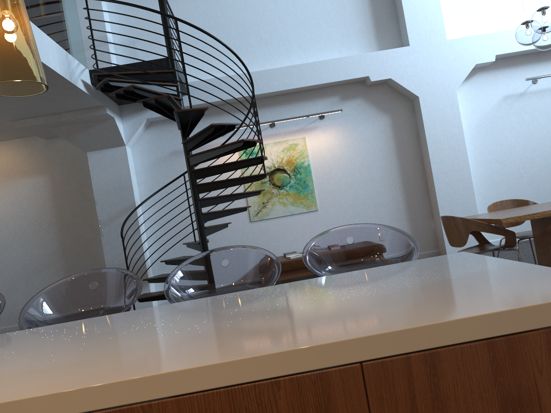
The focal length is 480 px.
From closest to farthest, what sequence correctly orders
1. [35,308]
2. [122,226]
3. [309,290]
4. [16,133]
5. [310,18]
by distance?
[309,290] < [35,308] < [122,226] < [16,133] < [310,18]

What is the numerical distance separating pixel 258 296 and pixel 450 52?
6986mm

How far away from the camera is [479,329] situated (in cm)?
98

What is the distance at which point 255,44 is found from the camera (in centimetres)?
769

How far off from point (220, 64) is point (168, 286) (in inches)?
243

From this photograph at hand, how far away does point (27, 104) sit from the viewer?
591 cm

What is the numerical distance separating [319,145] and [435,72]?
83.5 inches

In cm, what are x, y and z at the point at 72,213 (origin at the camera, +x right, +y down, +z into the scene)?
(-321, 11, 756)

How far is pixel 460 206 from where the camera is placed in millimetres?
7441

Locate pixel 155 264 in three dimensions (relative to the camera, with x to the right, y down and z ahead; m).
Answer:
(-1.91, 0.93, 7.58)

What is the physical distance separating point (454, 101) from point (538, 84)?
1584 mm

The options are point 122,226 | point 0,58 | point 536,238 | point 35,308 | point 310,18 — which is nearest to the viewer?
point 0,58

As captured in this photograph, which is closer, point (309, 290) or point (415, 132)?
point (309, 290)

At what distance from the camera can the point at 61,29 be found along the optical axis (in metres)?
5.51

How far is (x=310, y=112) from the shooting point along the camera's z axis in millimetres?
7699

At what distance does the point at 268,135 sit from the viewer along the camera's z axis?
7673 mm

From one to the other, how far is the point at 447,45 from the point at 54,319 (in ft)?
23.4

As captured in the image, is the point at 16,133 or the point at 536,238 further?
the point at 16,133

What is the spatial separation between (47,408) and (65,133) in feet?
22.1

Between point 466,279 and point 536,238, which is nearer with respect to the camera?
point 466,279

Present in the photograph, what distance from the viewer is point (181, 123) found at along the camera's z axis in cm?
576

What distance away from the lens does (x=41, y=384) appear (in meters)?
1.03

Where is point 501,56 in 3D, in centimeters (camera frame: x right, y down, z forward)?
(363, -241, 767)
